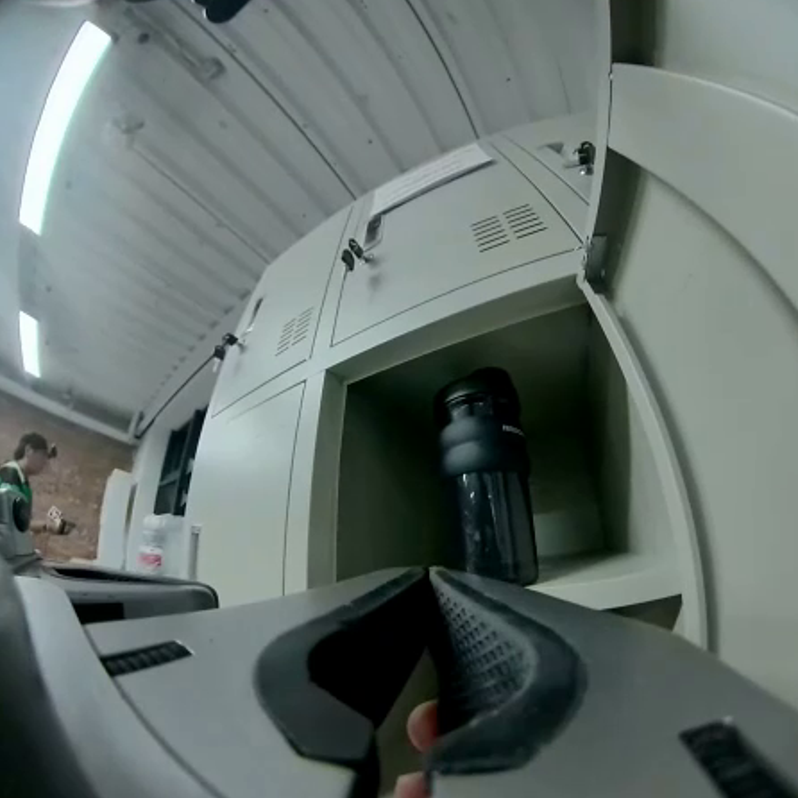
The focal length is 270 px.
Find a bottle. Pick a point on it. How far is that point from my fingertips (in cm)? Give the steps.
Where the fingertips would meet: pixel (409, 561), depth: about 10.7 cm
Bottle: pixel (492, 478), depth: about 22.0 cm
Forward = object depth - fingertip depth = 22.0 - 10.7 = 11.3 cm
Right of the fingertips: about 6.2 cm
Down from the fingertips: about -1.5 cm
Total distance = sqrt(forward^2 + right^2 + down^2) = sqrt(11.3^2 + 6.2^2 + (-1.5)^2) = 13.0 cm
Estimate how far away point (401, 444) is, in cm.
32.5
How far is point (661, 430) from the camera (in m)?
0.119
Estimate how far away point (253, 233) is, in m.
1.342
